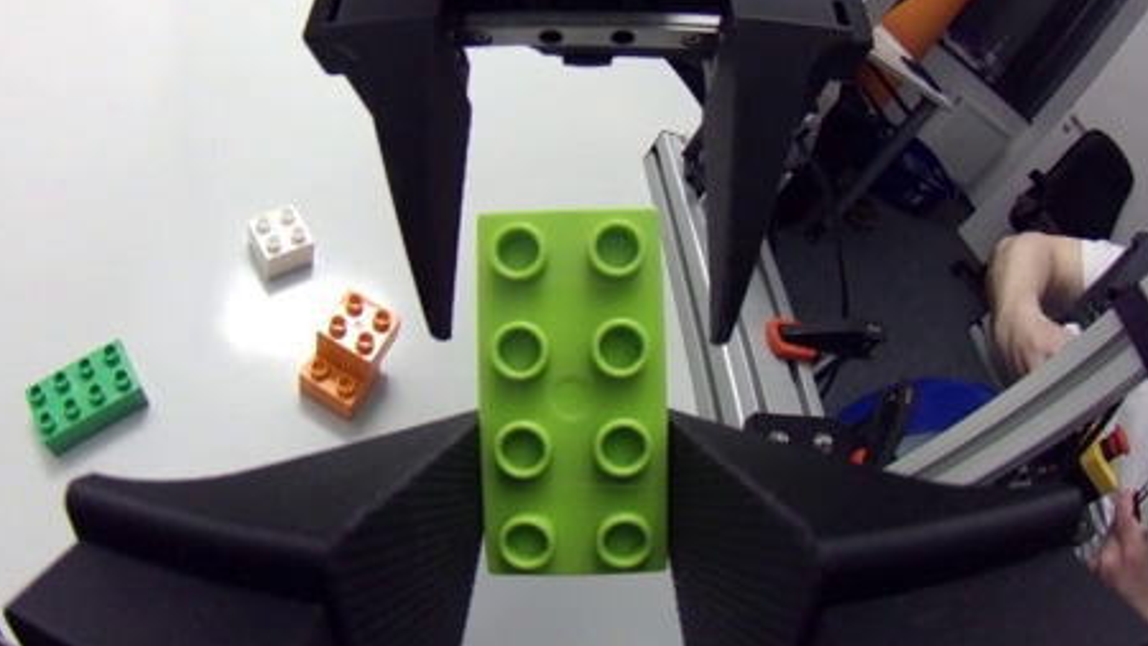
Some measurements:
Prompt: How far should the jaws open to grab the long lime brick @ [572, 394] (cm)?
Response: The long lime brick @ [572, 394]: about 3.1 centimeters.

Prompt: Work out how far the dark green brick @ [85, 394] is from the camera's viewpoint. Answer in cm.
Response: Somewhere near 19.7 centimeters.

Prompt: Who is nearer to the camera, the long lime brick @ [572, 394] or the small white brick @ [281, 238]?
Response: It looks like the long lime brick is nearer.

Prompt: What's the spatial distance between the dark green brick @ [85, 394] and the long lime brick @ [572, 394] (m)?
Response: approx 0.254 meters

